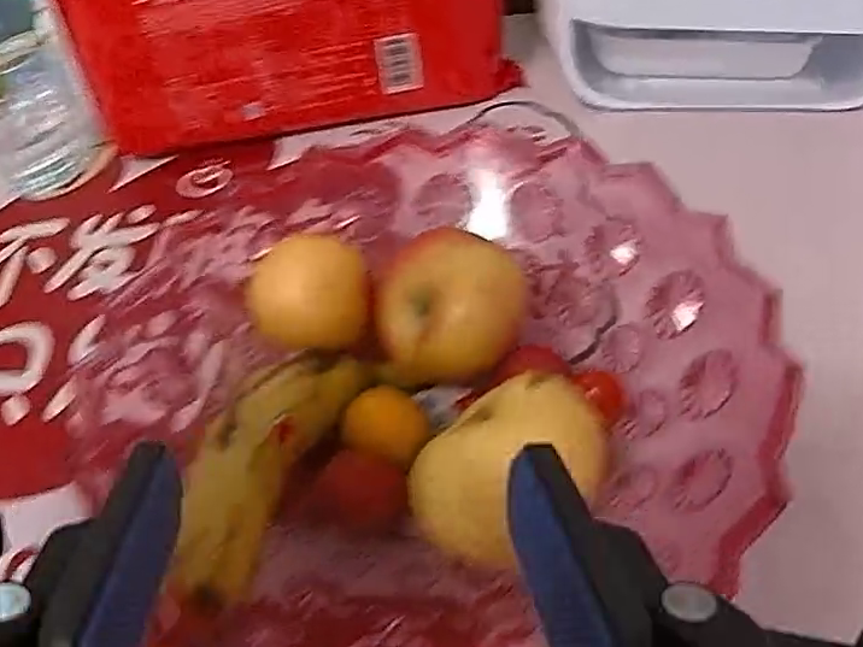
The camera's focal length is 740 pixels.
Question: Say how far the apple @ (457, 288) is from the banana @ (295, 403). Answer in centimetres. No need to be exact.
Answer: Best guess: 8 cm.

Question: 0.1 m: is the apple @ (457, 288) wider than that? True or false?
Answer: false

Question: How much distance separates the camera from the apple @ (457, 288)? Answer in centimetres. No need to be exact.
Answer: Maybe 29 cm.

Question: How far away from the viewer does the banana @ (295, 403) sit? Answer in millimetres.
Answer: Close to 284 mm.

